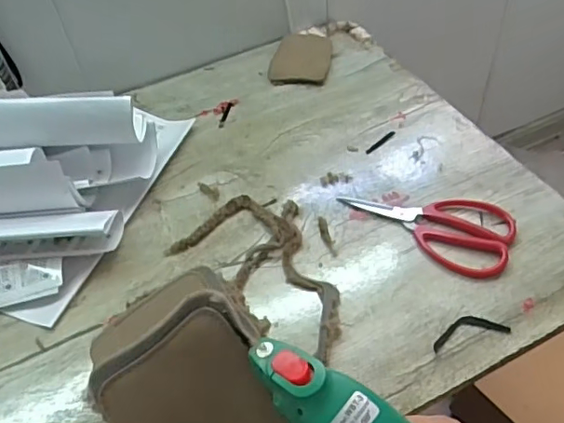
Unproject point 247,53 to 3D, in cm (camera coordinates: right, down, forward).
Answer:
(-5.7, -25.7, 88.0)

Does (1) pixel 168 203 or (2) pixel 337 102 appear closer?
(1) pixel 168 203

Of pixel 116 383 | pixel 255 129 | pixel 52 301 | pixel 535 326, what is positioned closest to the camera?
pixel 116 383

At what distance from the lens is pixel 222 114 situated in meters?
0.779

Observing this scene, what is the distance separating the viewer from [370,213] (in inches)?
24.56

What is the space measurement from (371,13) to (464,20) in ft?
0.745

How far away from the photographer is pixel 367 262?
22.84 inches

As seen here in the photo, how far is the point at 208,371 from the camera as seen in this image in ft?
1.033

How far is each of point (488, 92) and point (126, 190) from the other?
0.973 m

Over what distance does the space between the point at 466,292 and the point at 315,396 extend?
1.039ft

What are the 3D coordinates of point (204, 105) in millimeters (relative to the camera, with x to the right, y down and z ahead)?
(-115, -157, 801)

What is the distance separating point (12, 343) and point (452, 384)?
426 mm

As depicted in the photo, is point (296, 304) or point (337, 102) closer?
point (296, 304)

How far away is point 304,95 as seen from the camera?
79.1 cm

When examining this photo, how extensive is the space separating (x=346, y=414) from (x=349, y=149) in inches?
18.87

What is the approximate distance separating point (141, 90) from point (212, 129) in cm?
16.5

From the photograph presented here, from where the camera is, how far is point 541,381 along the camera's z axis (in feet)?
3.011

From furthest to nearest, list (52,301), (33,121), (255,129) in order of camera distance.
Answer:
(255,129)
(33,121)
(52,301)

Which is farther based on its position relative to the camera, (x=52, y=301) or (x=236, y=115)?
(x=236, y=115)

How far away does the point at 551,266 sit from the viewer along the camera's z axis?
555 millimetres

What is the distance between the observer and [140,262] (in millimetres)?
601

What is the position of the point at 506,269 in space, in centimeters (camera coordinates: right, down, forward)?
(23.1, 6.0, 55.6)

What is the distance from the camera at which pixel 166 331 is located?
0.316 m
